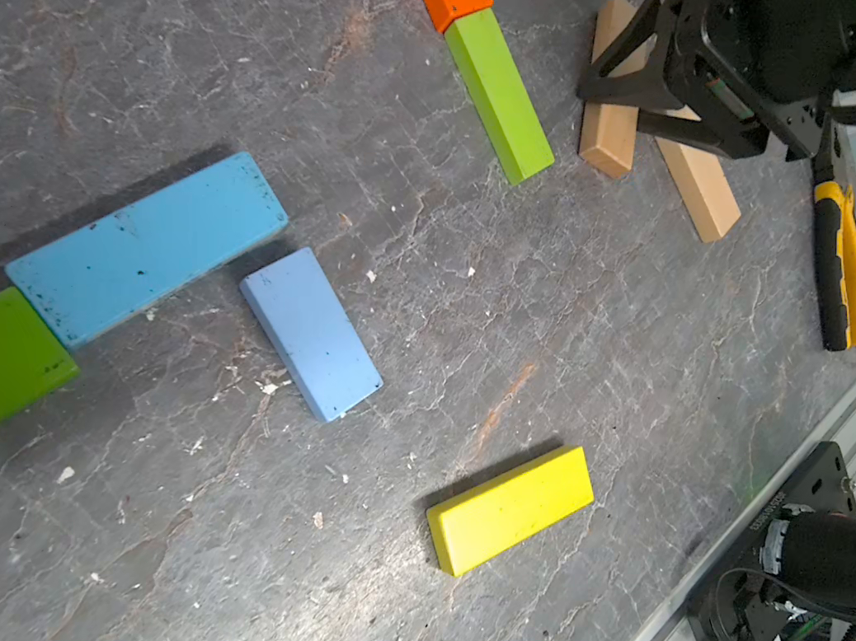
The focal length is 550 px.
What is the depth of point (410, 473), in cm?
25.0
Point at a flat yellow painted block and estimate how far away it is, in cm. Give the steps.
Pixel: (510, 507)
Endpoints: (497, 476), (526, 538)
Size in the image = sqrt((526 - 497)^2 + (538 - 476)^2) = 68 px
Actual size ≈ 3.2 cm
Depth = focal length * actual size / size in the image = 550 * 3.2 / 68 = 25.9 cm
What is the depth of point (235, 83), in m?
0.217
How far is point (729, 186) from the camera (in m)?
0.385
